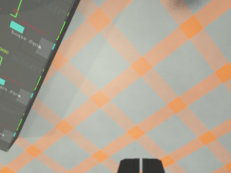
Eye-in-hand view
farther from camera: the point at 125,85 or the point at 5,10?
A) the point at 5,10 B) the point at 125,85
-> B)
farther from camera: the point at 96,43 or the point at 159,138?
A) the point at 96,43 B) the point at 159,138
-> B)
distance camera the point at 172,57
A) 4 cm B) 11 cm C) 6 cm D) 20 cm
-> D)
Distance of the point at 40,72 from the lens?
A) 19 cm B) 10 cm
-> A)
